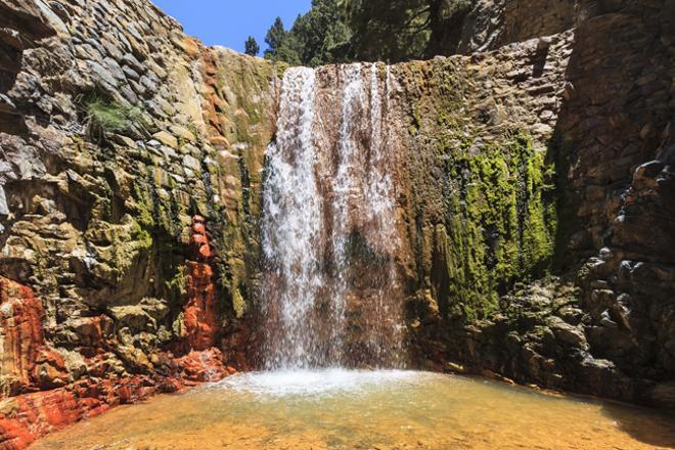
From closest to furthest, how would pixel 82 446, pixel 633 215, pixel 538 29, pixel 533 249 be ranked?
pixel 82 446 → pixel 633 215 → pixel 533 249 → pixel 538 29

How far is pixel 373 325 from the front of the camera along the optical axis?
8812mm

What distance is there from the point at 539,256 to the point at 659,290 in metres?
2.08

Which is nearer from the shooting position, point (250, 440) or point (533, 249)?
point (250, 440)

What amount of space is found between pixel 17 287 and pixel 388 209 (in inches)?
264

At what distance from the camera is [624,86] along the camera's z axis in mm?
7660

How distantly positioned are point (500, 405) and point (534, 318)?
213 centimetres

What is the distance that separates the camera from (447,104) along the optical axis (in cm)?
992

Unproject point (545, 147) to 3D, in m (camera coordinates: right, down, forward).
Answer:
(4.26, -1.58, 8.66)

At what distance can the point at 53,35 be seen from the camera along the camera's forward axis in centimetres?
621

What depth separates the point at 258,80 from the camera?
10492 mm

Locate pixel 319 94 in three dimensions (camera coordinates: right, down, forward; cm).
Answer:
(-45, -331, 1074)

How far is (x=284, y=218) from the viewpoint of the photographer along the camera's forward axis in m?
9.38

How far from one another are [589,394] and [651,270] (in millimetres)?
2131

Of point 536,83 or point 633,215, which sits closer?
point 633,215

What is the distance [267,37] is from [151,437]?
38321 mm

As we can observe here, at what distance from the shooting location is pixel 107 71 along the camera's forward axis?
717 cm

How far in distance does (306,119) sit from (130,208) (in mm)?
5079

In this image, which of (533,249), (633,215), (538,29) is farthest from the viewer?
(538,29)

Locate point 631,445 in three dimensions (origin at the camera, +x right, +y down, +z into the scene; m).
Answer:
(3.17, 2.38, 4.57)

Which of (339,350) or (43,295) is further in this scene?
(339,350)

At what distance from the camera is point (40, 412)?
4902 mm

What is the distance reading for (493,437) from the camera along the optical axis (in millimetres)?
4777
